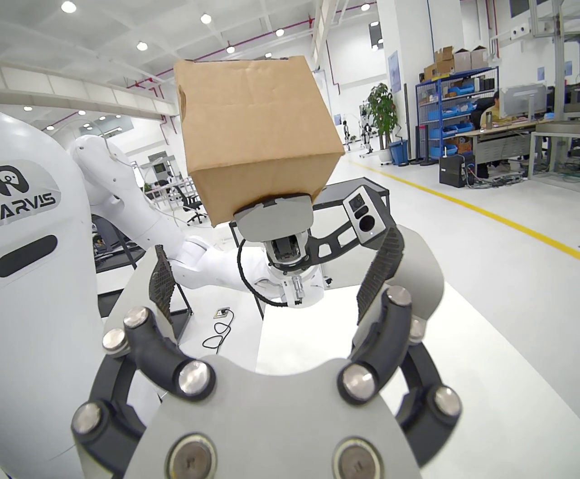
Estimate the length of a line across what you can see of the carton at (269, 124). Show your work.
Physical size ≈ 7.8 cm
Opposite edges: (184, 146), (327, 110)
Size in the image = √((327 − 184)² + (146 − 110)²) = 147 px
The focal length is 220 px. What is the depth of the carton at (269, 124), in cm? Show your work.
Distance from the camera = focal length × physical size ÷ size in the image = 220 × 7.8 ÷ 147 = 11.7 cm
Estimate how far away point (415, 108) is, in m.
4.05
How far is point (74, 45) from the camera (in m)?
3.69
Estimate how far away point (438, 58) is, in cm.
351.1
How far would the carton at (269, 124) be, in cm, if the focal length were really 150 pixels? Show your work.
Distance from the camera = focal length × physical size ÷ size in the image = 150 × 7.8 ÷ 147 = 8.0 cm
